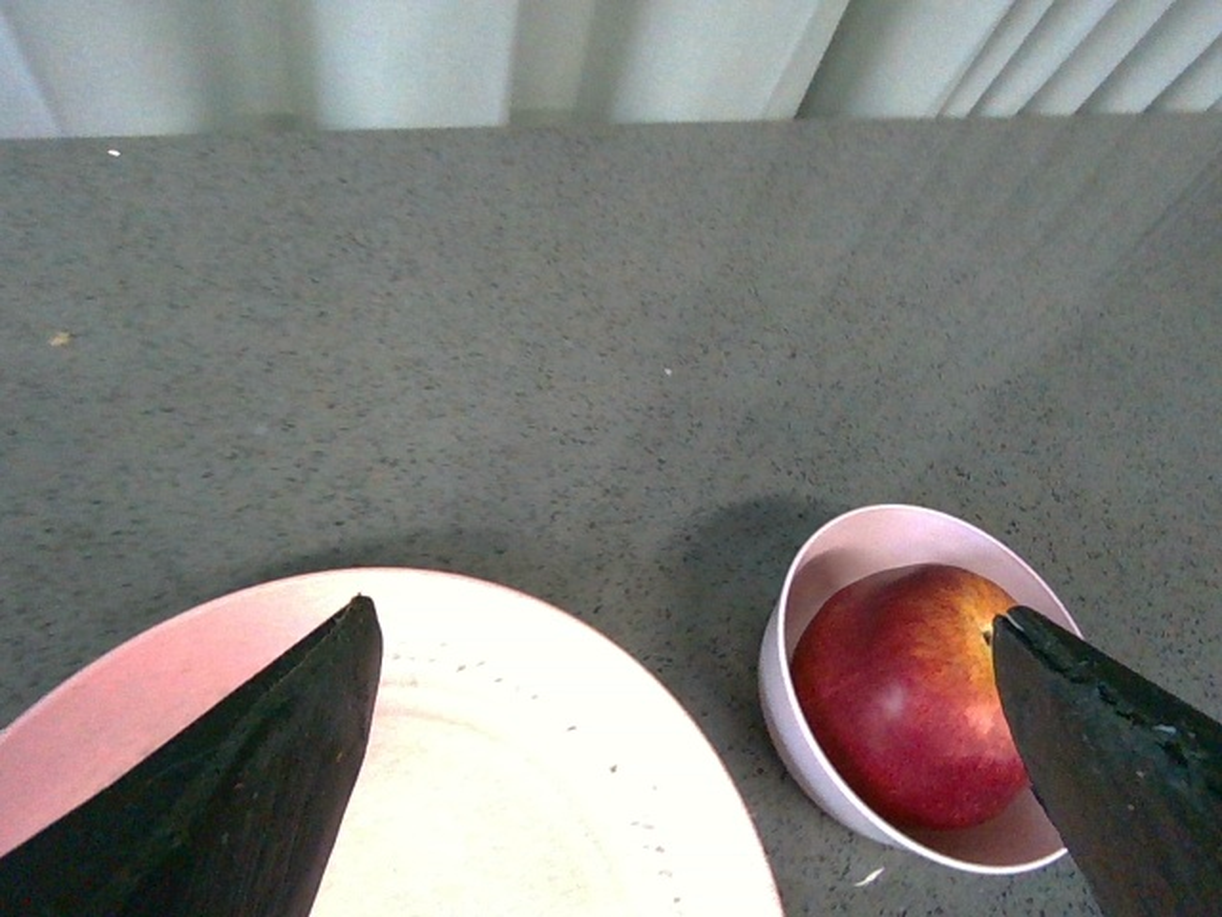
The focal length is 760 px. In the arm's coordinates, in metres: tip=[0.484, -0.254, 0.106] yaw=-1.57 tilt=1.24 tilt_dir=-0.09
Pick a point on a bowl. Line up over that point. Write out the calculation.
Bowl: pixel (871, 539)
Where the gripper would land: (491, 886)
Error right in the picture ≈ 0.118 m
Error up in the picture ≈ 0.110 m
Picture right, in the arm's axes = (cos(yaw), sin(yaw)) = (cos(-1.57), sin(-1.57)) = (0.001, -1.000)
Picture up, in the arm's axes = (-sin(yaw), cos(yaw)) = (1.000, 0.001)
Move = error right · picture right + error up · picture up = 0.118 · (0.001, -1.000) + 0.110 · (1.000, 0.001) = (0.110, -0.118) m
Target = tip + move = (0.484, -0.254) + (0.110, -0.118) = (0.594, -0.372) m
Length of the move = √(0.110² + (-0.118)²) = 0.161 m
Lined up before moving (within 0.02 m)? 0.161 ≥ 0.02, so no
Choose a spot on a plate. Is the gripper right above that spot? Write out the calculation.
Plate: pixel (537, 782)
Where the gripper would land: (491, 886)
Error right in the picture ≈ 0.011 m
Error up in the picture ≈ 0.030 m
Picture right, in the arm's axes = (cos(yaw), sin(yaw)) = (cos(-1.57), sin(-1.57)) = (0.001, -1.000)
Picture up, in the arm's axes = (-sin(yaw), cos(yaw)) = (1.000, 0.001)
Move = error right · picture right + error up · picture up = 0.011 · (0.001, -1.000) + 0.030 · (1.000, 0.001) = (0.030, -0.011) m
Target = tip + move = (0.484, -0.254) + (0.030, -0.011) = (0.514, -0.265) m
Length of the move = √(0.030² + (-0.011)²) = 0.032 m
Lined up (within 0.02 m)? 0.032 ≥ 0.02, so no
